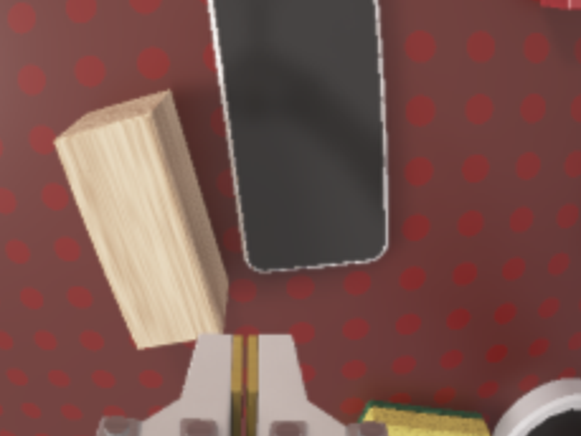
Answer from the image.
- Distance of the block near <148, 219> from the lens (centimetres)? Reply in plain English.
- The estimated depth of the block near <148, 219> from the camera is 21.4 cm.
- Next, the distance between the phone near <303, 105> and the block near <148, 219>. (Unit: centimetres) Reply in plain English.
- The distance separating the phone near <303, 105> and the block near <148, 219> is roughly 8.7 cm.
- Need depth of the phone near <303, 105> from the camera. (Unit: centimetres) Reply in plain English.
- The phone near <303, 105> is at a depth of 24.0 cm.
